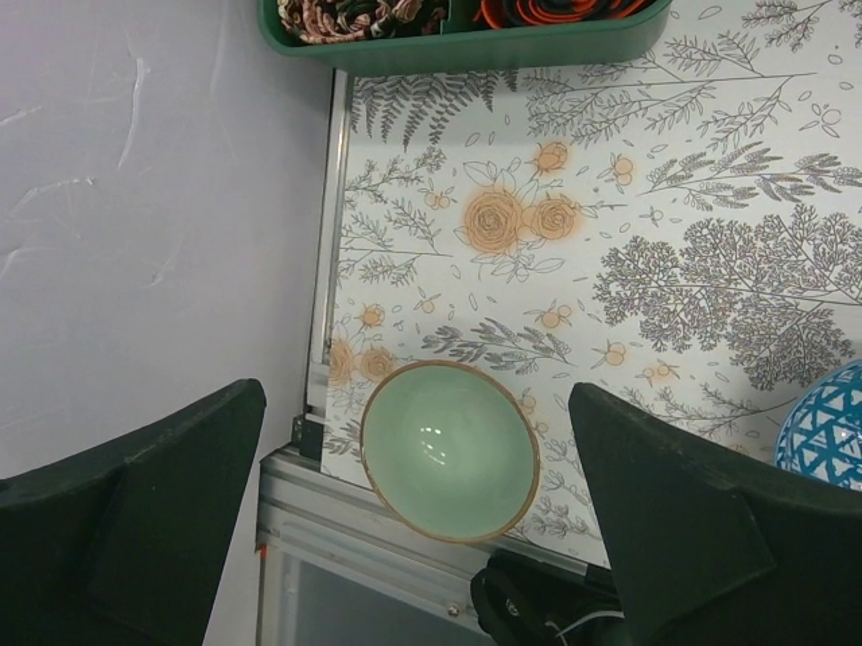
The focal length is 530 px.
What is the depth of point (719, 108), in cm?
30.2
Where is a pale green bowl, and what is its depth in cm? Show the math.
Pixel: (450, 451)
Edges: (449, 362), (449, 541)
Apparent size = 541 - 362 = 179 px
Physical size: about 11.8 cm
Depth = focal length * physical size / apparent size = 530 * 11.8 / 179 = 34.9 cm
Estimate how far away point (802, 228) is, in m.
0.29
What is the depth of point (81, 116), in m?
0.26
